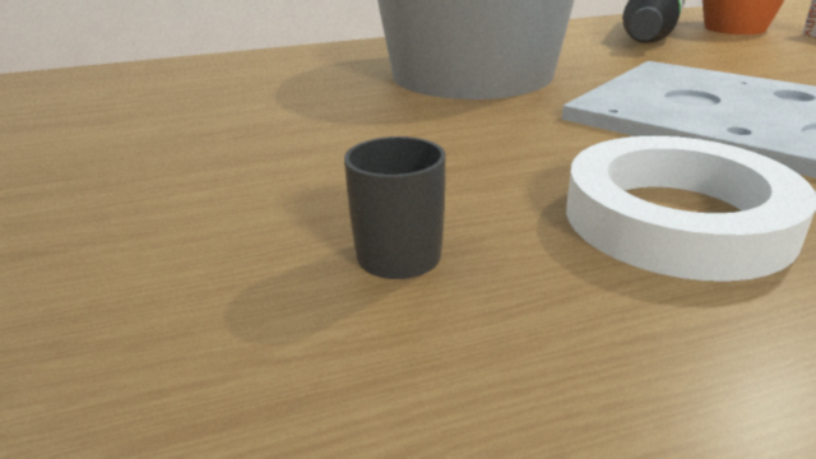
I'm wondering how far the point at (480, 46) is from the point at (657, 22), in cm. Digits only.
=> 23.4
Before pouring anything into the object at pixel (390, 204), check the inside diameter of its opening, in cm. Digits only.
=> 4.1
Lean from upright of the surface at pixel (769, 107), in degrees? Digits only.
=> 90
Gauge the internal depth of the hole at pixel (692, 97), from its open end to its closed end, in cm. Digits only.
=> 0.4
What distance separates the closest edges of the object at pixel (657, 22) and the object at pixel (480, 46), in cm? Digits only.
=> 9.6
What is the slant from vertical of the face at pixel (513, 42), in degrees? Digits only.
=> 9
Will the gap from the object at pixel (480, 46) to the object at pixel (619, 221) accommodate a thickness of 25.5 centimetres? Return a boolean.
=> False
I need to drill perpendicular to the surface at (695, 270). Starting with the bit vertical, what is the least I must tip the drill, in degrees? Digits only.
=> 90
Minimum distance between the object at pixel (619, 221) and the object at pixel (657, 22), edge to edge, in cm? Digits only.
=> 29.7
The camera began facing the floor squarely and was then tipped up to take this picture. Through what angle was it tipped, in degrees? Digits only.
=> 60
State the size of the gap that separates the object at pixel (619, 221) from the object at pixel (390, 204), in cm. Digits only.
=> 7.0
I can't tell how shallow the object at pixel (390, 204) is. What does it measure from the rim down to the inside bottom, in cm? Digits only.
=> 4.9
